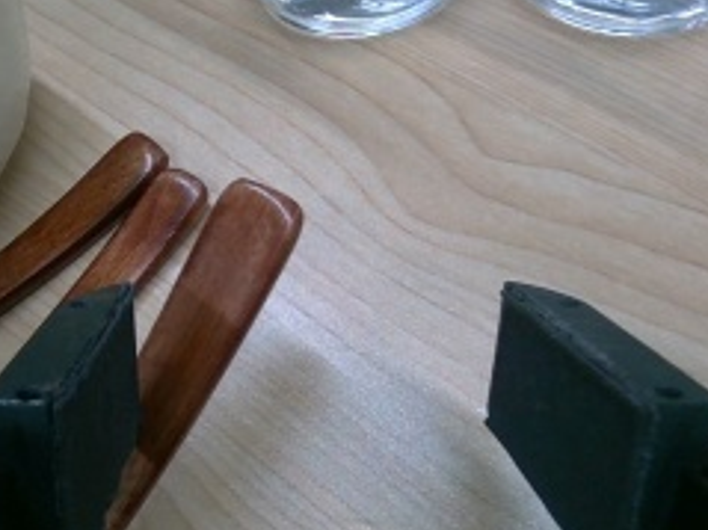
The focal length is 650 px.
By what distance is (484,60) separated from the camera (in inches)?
7.00

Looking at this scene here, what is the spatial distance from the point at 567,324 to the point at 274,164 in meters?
0.096

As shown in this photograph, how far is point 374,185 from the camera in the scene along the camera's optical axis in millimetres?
160

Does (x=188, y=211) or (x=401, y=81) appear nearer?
(x=188, y=211)

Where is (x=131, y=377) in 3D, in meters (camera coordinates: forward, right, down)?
(0.087, -0.032, 0.016)

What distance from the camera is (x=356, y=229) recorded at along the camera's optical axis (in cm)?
15.4

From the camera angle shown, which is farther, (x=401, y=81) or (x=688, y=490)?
(x=401, y=81)

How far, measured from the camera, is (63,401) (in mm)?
64

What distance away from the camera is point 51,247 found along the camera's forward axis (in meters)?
0.148

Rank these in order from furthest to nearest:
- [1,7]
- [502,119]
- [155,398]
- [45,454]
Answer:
1. [502,119]
2. [1,7]
3. [155,398]
4. [45,454]

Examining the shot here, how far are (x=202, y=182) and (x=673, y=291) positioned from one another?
11.0cm

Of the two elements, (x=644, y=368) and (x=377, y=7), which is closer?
(x=644, y=368)

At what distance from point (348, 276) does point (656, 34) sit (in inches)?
4.03

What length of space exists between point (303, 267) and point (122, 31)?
10.3cm

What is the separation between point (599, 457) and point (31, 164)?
0.157 metres

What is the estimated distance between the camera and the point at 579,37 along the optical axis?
180 millimetres

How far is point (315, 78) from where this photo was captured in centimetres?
17.8

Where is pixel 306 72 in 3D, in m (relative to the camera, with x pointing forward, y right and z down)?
(0.179, -0.014, -0.053)

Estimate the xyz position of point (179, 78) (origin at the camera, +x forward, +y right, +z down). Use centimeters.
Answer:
(18.1, -5.0, -5.4)

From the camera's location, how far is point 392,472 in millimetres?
127

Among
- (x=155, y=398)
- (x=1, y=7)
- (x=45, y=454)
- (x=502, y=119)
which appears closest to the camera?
(x=45, y=454)

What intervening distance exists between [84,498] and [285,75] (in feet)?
0.446

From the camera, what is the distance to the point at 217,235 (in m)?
0.098
